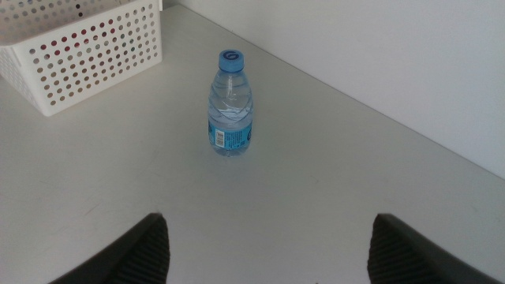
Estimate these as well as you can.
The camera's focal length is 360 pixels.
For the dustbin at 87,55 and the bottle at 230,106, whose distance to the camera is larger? dustbin
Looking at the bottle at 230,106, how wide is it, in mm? 62
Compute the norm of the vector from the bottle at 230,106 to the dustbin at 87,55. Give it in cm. 25.6
